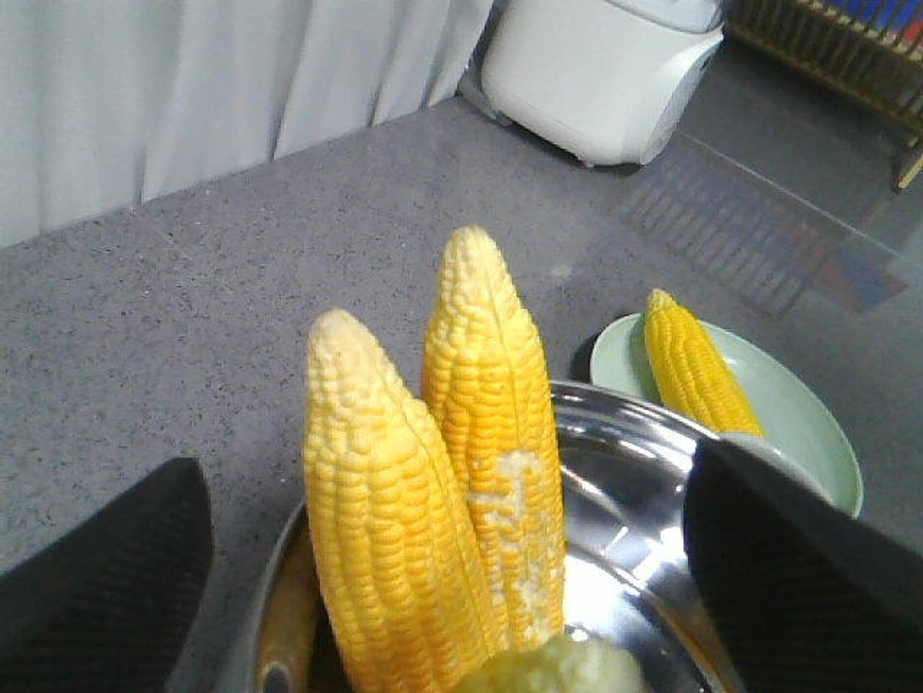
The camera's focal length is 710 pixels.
how far sideways is the corn at column 405, row 592 from the tool tip
Give it in centimeters.
Answer: left 1.0 cm
How far forward along the gripper's axis does the corn at column 405, row 592 sit relative to the gripper's fingertips? Give it in centimeters.
Answer: about 4.9 cm
